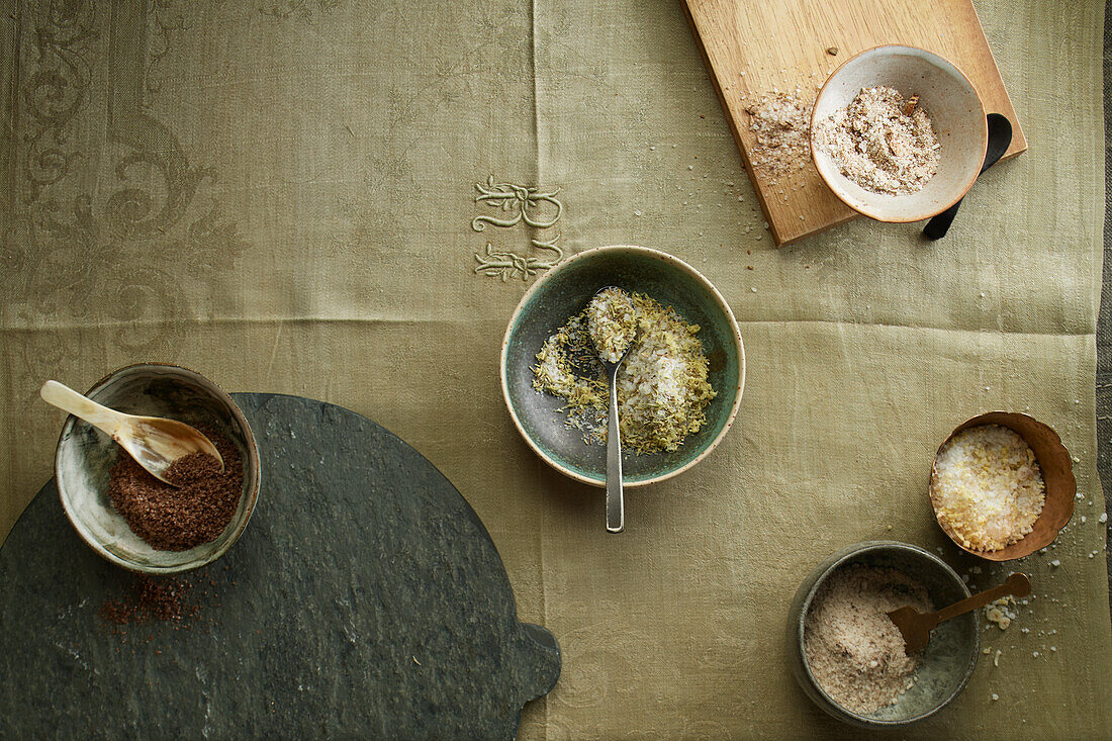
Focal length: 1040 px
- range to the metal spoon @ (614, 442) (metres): 0.586
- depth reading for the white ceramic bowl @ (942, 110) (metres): 0.622
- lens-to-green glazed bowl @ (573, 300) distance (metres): 0.618
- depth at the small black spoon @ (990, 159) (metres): 0.624
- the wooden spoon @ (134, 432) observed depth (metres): 0.573
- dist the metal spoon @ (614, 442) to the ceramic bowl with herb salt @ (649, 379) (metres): 0.043
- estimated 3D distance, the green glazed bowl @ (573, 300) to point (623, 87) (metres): 0.143
